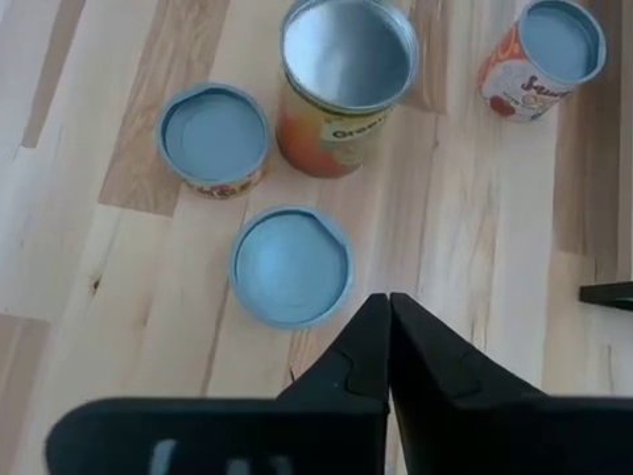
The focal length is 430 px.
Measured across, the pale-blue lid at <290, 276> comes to 6.3 centimeters.
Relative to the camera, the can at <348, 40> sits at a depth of 21.1 centimeters.
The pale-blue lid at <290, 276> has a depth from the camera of 23.0 centimeters.
